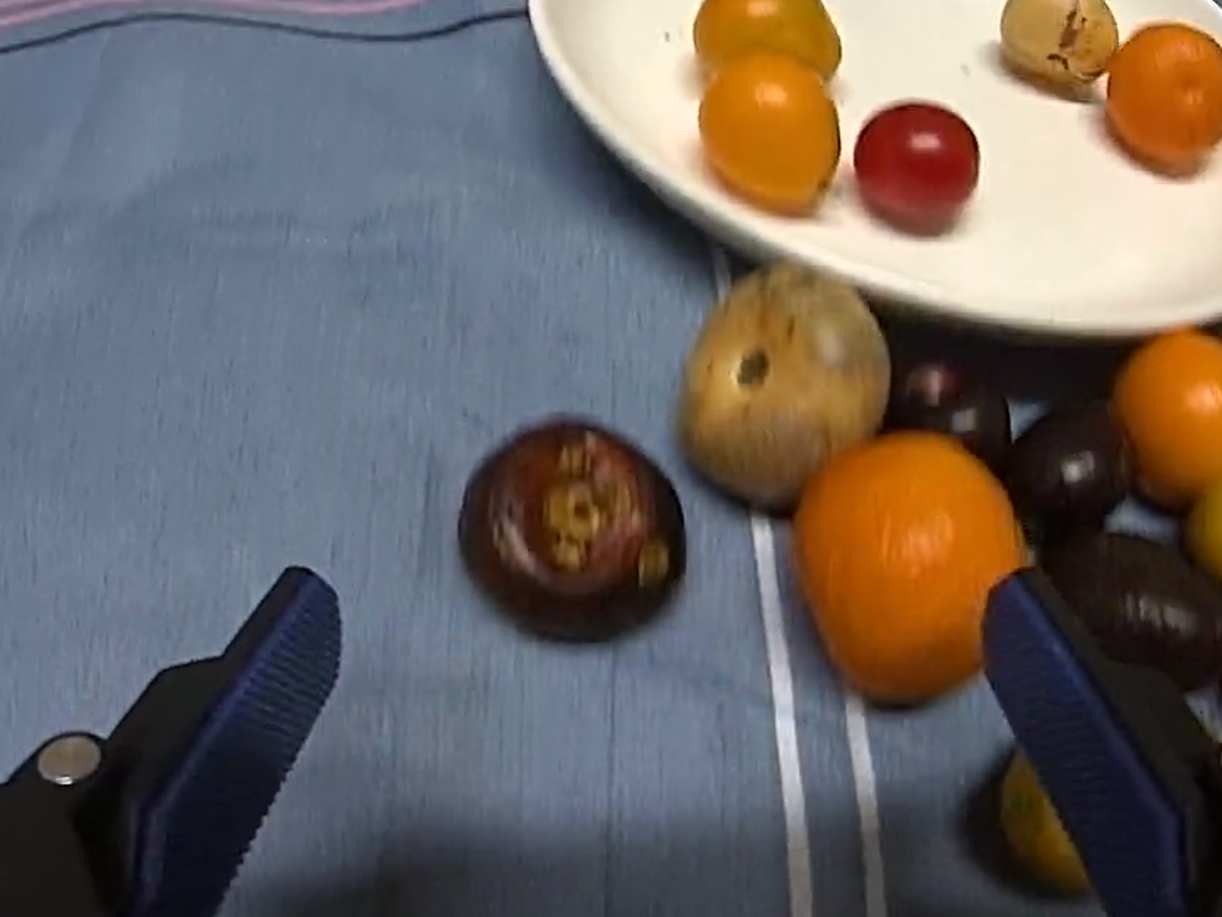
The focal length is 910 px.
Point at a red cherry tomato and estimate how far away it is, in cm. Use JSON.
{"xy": [916, 154], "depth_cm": 21.5}
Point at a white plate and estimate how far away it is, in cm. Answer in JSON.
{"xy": [1070, 241], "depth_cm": 23.6}
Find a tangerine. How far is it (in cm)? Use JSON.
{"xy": [907, 527], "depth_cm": 13.9}
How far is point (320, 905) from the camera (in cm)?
12.4
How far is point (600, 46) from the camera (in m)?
0.259
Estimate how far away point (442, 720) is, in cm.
15.0
